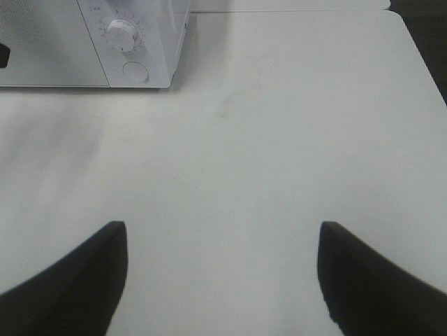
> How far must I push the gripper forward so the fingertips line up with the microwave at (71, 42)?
0.398m
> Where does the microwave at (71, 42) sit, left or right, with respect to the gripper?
left
